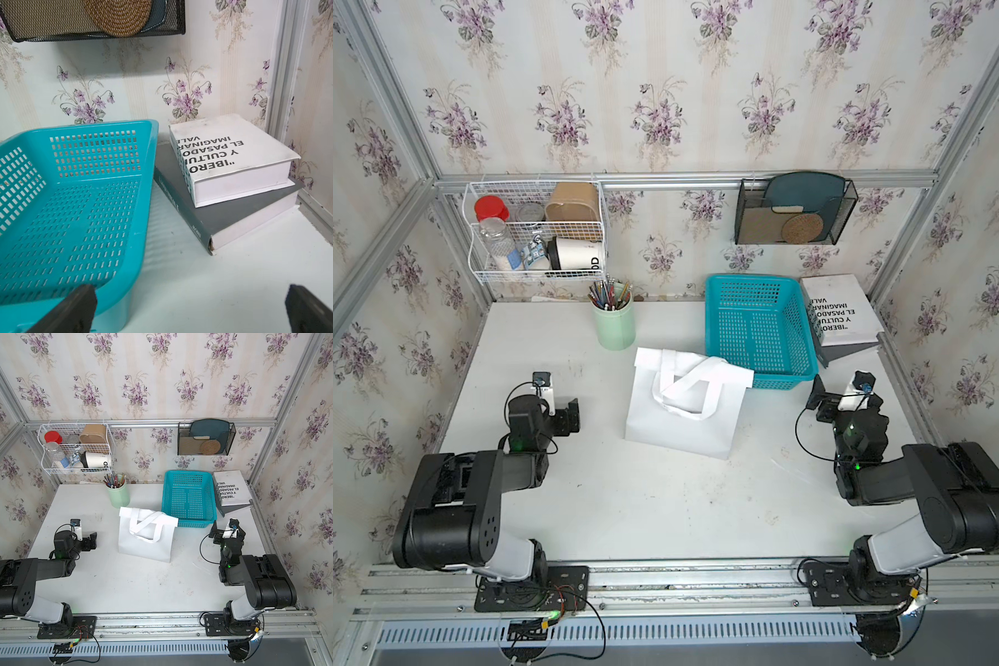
What advance is still needed to bring the fingertips level with the basket at pixel 96,150? Round it. -> 33 cm.
Work out how far left or right the basket at pixel 96,150 is from the claw. Round it. -> 19 cm to the left.
